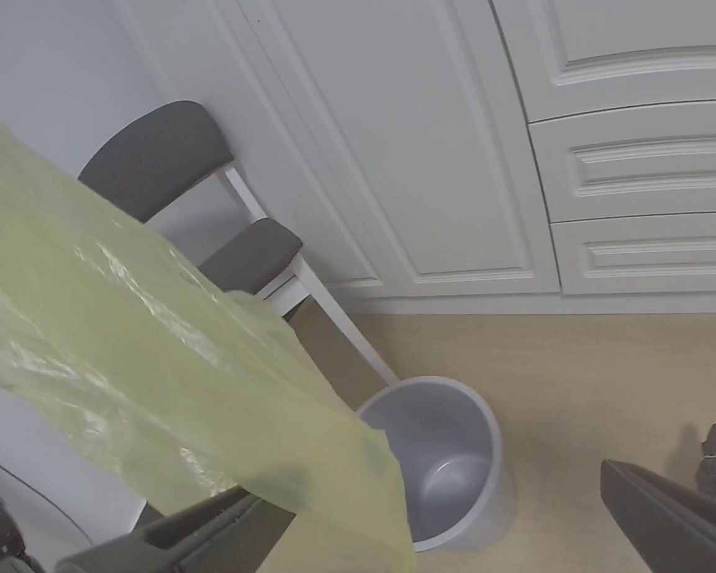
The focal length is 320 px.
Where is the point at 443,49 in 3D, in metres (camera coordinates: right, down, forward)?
(0.102, -0.344, 0.398)

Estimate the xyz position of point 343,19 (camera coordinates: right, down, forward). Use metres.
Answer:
(-0.047, -0.415, 0.434)

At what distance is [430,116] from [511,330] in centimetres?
50.0

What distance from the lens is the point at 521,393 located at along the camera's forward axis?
55.8cm

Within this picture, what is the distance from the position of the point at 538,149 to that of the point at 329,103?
1.232ft

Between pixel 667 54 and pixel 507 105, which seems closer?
pixel 667 54

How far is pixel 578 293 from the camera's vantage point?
0.570 meters

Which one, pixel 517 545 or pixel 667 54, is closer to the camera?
pixel 667 54

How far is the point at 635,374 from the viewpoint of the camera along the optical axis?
438 millimetres

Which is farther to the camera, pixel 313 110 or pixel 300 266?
pixel 313 110

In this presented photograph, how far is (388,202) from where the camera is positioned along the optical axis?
0.661m

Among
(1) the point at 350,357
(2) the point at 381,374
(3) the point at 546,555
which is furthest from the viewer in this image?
(1) the point at 350,357

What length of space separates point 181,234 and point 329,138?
2.147 ft

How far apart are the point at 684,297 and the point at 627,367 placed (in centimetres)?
19.1

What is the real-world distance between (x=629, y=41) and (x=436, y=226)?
1.518 feet

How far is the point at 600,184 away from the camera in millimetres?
394

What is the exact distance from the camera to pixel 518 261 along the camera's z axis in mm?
590

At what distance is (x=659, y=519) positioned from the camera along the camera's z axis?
0.041 metres

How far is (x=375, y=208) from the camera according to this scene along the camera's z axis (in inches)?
27.14

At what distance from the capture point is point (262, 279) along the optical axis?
0.493 meters

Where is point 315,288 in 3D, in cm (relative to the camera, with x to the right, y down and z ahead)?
(-7.1, 0.4, 55.6)

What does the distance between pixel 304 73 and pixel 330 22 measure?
110 millimetres

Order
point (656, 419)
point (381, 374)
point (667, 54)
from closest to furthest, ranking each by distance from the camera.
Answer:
1. point (667, 54)
2. point (656, 419)
3. point (381, 374)
